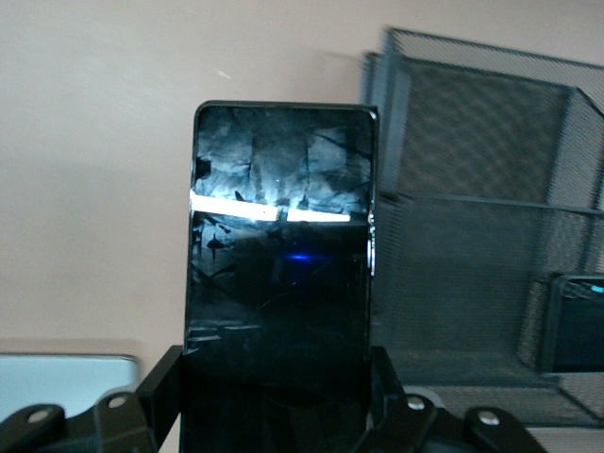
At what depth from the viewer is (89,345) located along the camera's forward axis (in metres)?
0.374

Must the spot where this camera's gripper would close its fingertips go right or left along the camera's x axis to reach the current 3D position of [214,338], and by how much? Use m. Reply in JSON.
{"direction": "left", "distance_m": 0.024}

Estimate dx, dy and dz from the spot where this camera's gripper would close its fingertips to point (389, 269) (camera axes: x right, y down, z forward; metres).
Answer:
(0.104, -0.014, 0.239)

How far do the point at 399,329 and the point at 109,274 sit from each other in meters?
0.318

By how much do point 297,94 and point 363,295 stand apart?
278 mm

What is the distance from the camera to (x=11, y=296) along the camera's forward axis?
35.6cm

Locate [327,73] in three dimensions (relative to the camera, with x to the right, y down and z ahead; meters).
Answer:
(0.023, -0.156, 0.367)

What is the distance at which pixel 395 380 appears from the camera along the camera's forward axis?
124 millimetres

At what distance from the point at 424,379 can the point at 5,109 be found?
0.493 meters

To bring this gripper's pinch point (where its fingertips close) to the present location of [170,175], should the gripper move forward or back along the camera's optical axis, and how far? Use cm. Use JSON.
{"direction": "forward", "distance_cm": 19.7}

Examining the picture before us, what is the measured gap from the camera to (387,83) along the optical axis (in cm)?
28.6

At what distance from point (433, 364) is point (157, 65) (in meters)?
0.435

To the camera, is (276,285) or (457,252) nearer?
(276,285)

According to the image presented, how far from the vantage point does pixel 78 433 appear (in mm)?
103

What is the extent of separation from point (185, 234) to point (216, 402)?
253mm

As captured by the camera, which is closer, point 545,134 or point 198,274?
point 198,274

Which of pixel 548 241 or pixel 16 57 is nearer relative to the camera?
pixel 16 57

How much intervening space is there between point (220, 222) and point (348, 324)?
0.063 meters

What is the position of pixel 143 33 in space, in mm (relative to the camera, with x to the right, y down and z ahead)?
(-150, -182, 338)

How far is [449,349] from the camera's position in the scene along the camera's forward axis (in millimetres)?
431

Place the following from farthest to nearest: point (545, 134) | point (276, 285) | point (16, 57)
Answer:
1. point (545, 134)
2. point (16, 57)
3. point (276, 285)

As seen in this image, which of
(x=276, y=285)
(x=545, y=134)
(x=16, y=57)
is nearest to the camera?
(x=276, y=285)

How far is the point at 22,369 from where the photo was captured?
1.187 feet

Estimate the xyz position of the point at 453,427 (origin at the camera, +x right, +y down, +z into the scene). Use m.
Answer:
(0.043, 0.058, 0.105)

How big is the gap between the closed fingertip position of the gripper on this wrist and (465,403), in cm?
26.9

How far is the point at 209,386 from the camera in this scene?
14.2 centimetres

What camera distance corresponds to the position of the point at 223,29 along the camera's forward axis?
347 millimetres
